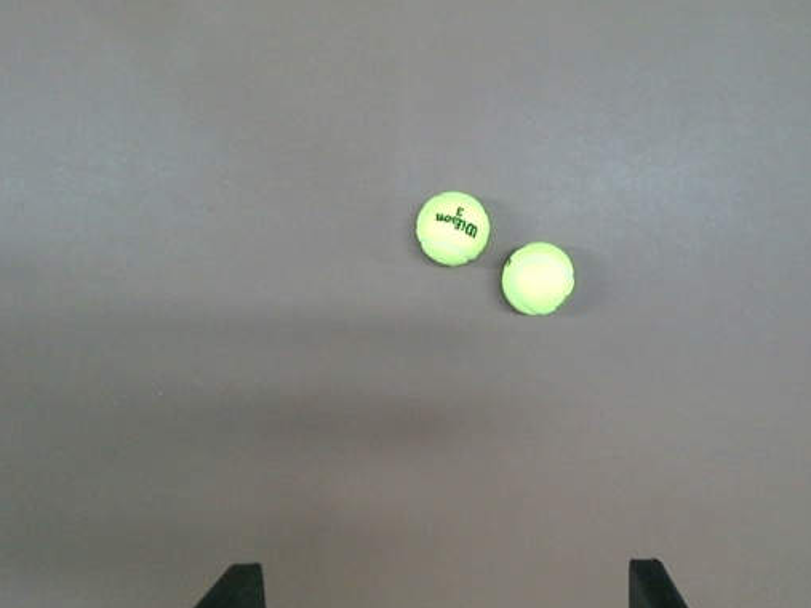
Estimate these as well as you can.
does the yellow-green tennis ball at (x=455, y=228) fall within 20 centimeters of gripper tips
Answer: No
